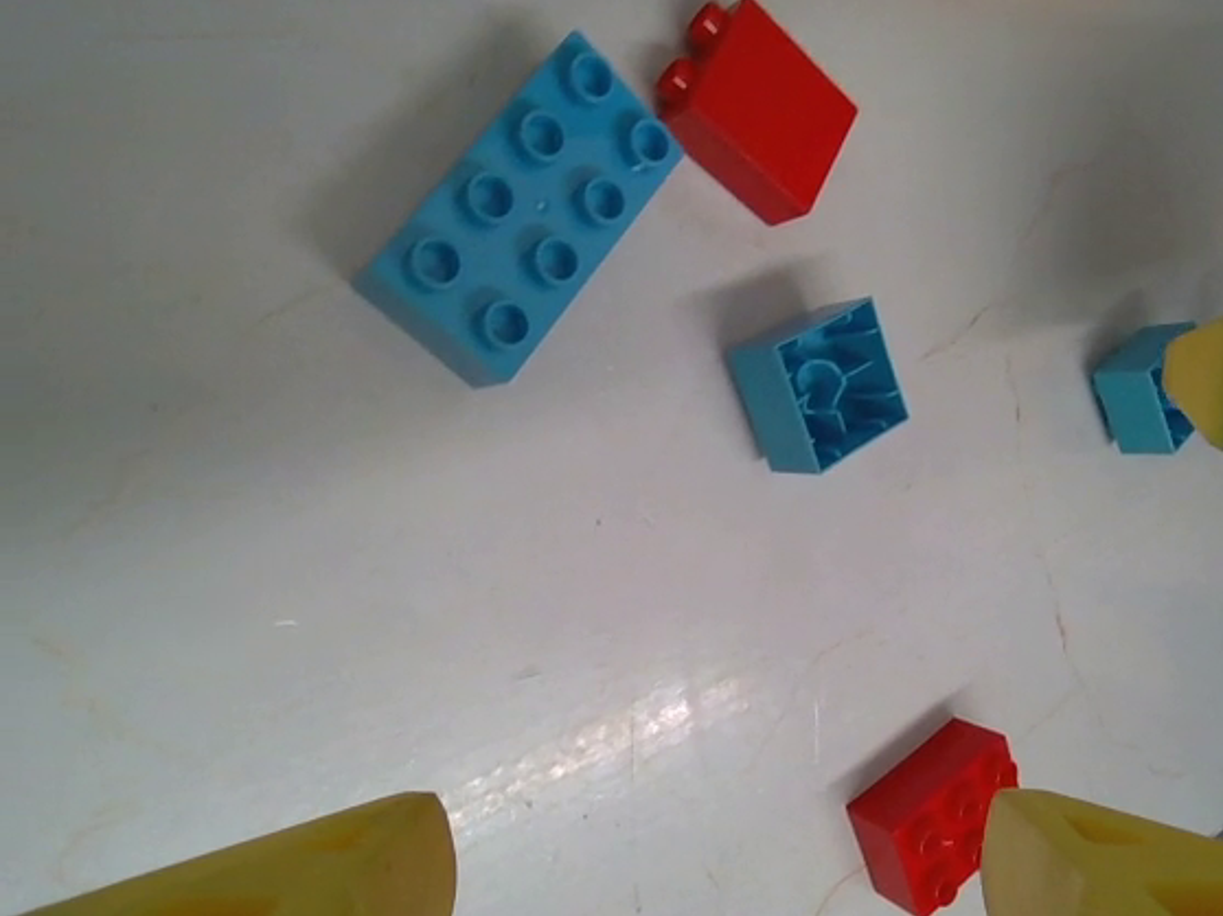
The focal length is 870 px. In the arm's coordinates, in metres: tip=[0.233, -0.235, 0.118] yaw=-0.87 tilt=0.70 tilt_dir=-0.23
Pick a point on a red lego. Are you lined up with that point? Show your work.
Red lego: at (752, 110)
Spot straight below the gripper: (443, 667)
Gap right in the image ~ 0.067 m
Gap up in the image ~ 0.119 m
Image right, in the arm's axes = (cos(yaw), sin(yaw)) = (cos(-0.87), sin(-0.87)) = (0.645, -0.764)
Image up, in the arm's axes = (-sin(yaw), cos(yaw)) = (0.764, 0.645)
Move = gap right * image right + gap up * image up = 0.067 * (0.645, -0.764) + 0.119 * (0.764, 0.645) = (0.134, 0.026) m
Goal = tip + move = (0.233, -0.235) + (0.134, 0.026) = (0.367, -0.209) m
Distance to move = sqrt(0.134**2 + 0.026**2) = 0.136 m
Lined up (within 0.02 m)? 0.136 >= 0.02, so no
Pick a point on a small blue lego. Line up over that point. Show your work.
Small blue lego: at (1147, 424)
Spot straight below the gripper: (443, 667)
Gap right in the image ~ 0.221 m
Gap up in the image ~ 0.051 m
Image right, in the arm's axes = (cos(yaw), sin(yaw)) = (cos(-0.87), sin(-0.87)) = (0.645, -0.764)
Image up, in the arm's axes = (-sin(yaw), cos(yaw)) = (0.764, 0.645)
Move = gap right * image right + gap up * image up = 0.221 * (0.645, -0.764) + 0.051 * (0.764, 0.645) = (0.182, -0.136) m
Goal = tip + move = (0.233, -0.235) + (0.182, -0.136) = (0.415, -0.371) m
Distance to move = sqrt(0.182**2 + (-0.136)**2) = 0.227 m
Already lined up (within 0.02 m)? 0.227 >= 0.02, so no
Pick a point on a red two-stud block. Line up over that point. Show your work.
Red two-stud block: at (917, 822)
Spot straight below the gripper: (443, 667)
Gap right in the image ~ 0.120 m
Gap up in the image ~ -0.057 m
Image right, in the arm's axes = (cos(yaw), sin(yaw)) = (cos(-0.87), sin(-0.87)) = (0.645, -0.764)
Image up, in the arm's axes = (-sin(yaw), cos(yaw)) = (0.764, 0.645)
Move = gap right * image right + gap up * image up = 0.120 * (0.645, -0.764) + (-0.057) * (0.764, 0.645) = (0.034, -0.128) m
Goal = tip + move = (0.233, -0.235) + (0.034, -0.128) = (0.267, -0.363) m
Distance to move = sqrt(0.034**2 + (-0.128)**2) = 0.132 m
Already lined up (within 0.02 m)? 0.132 >= 0.02, so no
